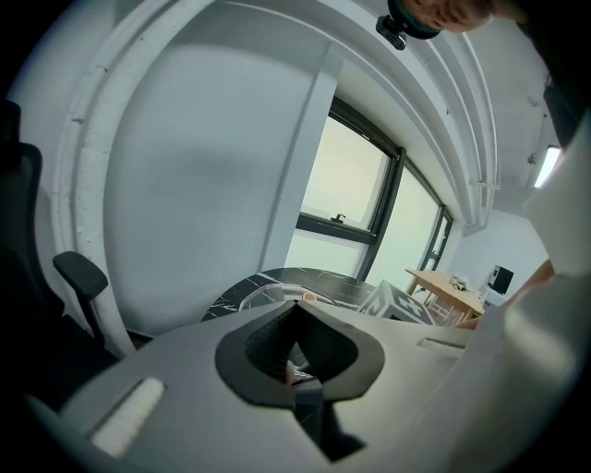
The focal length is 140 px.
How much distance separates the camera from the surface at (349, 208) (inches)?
roughly 42.0 inches

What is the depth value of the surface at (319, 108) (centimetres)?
roughly 44.0 centimetres

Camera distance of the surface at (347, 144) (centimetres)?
roughly 87.9 centimetres

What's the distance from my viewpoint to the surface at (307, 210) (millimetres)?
roughly 951 millimetres

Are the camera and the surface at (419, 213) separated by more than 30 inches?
yes

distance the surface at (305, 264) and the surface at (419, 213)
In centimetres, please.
roughly 164.1 centimetres

